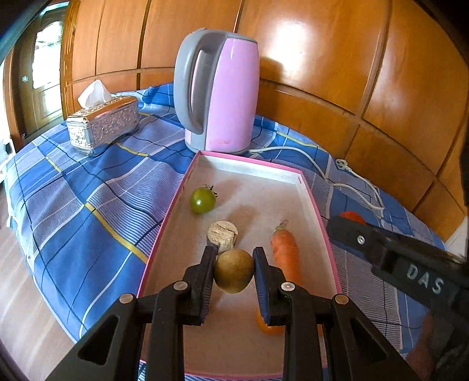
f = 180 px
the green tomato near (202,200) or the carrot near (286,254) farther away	green tomato
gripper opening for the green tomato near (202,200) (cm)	3.5
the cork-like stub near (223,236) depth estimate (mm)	180
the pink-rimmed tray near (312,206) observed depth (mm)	240
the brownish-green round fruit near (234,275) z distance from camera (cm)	9.8
